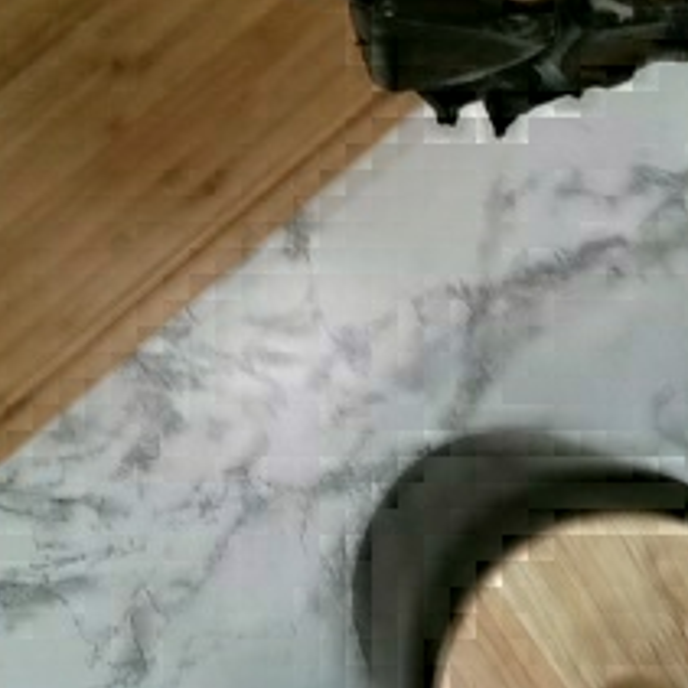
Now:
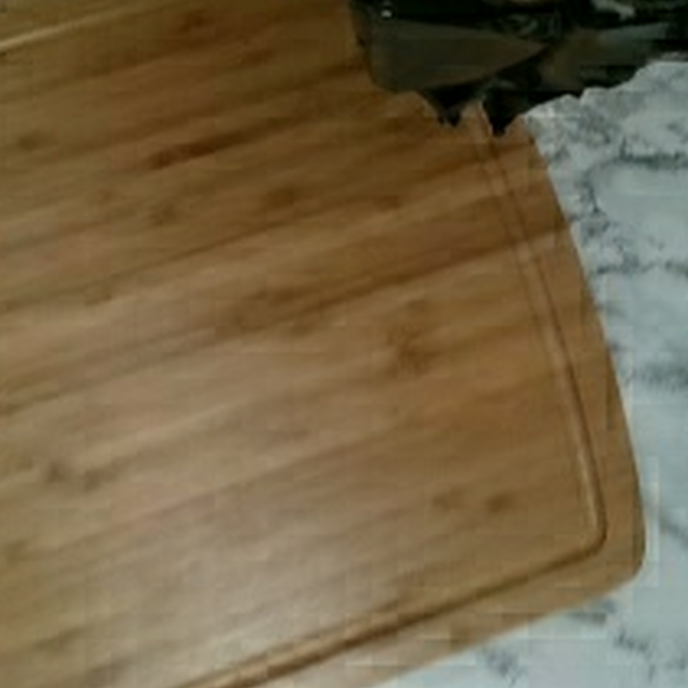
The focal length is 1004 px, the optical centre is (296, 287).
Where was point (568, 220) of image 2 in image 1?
out of view
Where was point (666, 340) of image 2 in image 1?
out of view
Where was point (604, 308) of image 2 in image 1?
out of view
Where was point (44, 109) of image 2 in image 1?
out of view
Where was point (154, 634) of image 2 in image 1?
[232, 150]
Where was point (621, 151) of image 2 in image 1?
out of view
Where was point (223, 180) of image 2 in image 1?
out of view
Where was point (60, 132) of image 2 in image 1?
out of view
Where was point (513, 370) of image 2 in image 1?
out of view
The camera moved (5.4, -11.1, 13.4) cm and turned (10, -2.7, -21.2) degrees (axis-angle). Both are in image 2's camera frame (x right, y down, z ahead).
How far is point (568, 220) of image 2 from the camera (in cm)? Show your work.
Match in image 1: out of view, so can't triangulate
Depth by eye ≈ 42.9 cm
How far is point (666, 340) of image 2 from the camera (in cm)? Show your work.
Match in image 1: out of view, so can't triangulate
Depth by eye ≈ 42.1 cm
